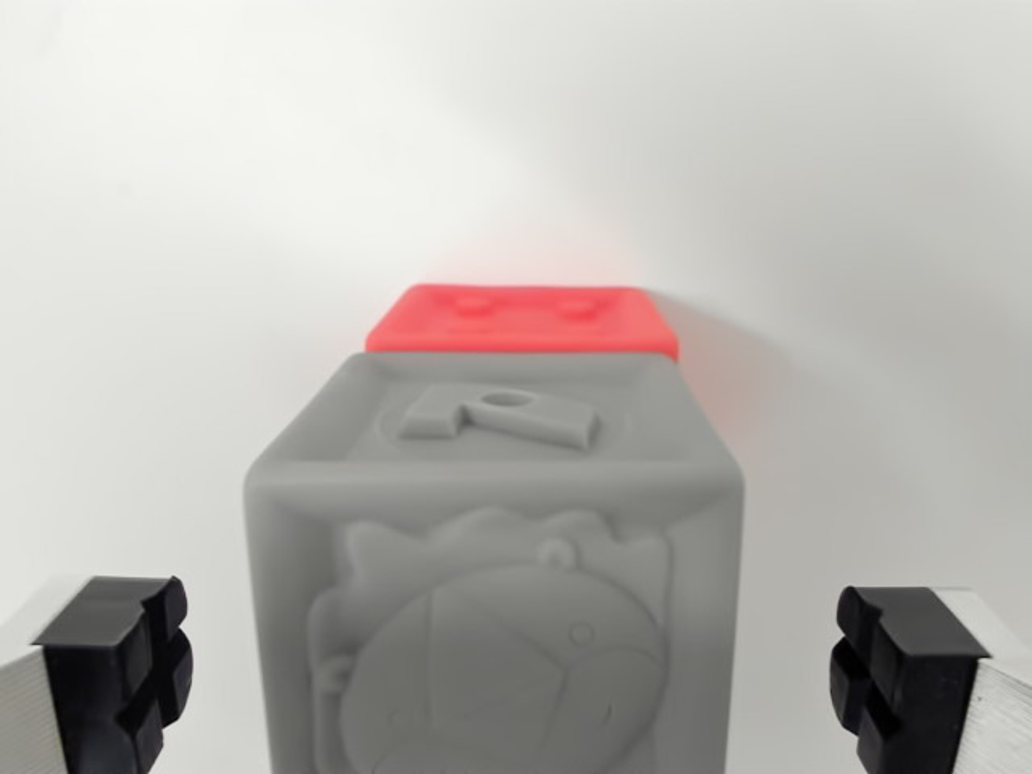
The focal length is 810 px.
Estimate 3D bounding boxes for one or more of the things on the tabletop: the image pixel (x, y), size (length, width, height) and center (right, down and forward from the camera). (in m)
- red rubber block: [426, 316]; [0.053, 0.006, 0.050]; [0.002, -0.015, 0.166] m

